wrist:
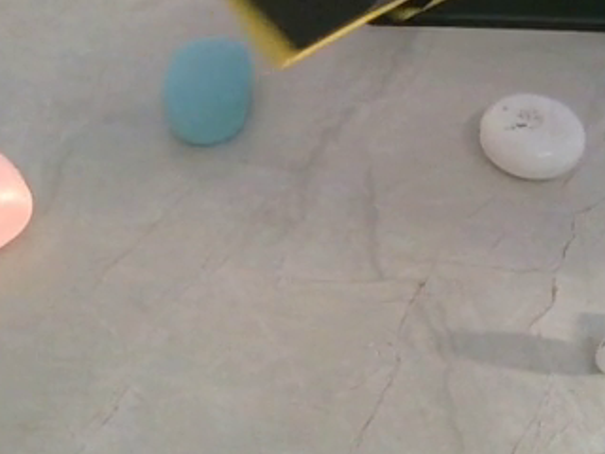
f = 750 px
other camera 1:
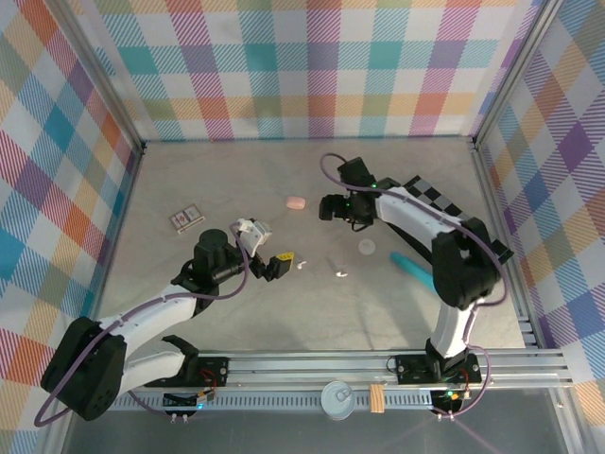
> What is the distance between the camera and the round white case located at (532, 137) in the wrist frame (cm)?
34.4 centimetres
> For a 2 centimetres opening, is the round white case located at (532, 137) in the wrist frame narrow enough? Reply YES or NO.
NO
